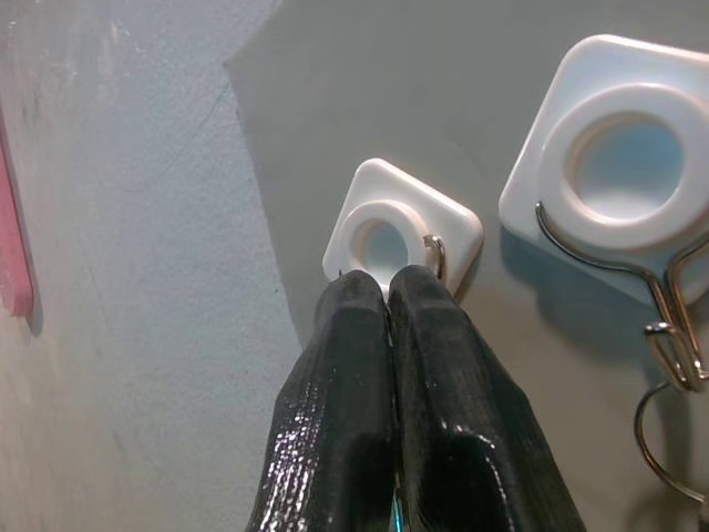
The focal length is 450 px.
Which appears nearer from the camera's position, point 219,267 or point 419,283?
point 419,283

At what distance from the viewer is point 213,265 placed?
0.648ft

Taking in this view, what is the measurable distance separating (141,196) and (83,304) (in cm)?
14.3

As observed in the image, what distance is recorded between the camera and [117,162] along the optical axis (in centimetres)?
26.3

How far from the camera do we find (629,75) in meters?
0.080

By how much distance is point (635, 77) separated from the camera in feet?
0.261

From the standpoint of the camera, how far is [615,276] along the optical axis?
0.085 m

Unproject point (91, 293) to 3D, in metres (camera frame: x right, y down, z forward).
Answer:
(-0.188, 0.022, 0.321)

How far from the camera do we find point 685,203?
0.239 feet

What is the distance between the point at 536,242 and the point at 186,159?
0.166 meters

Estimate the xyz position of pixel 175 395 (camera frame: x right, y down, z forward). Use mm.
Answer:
(-96, 72, 242)

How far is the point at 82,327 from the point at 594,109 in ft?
1.224

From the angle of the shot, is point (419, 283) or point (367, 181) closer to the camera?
point (419, 283)

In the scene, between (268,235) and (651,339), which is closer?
(651,339)

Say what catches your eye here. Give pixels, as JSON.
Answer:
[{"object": "key ring", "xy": [654, 444]}, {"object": "wire hanger", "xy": [666, 321]}]

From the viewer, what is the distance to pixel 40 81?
13.73 inches

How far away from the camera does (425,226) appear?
0.380 feet
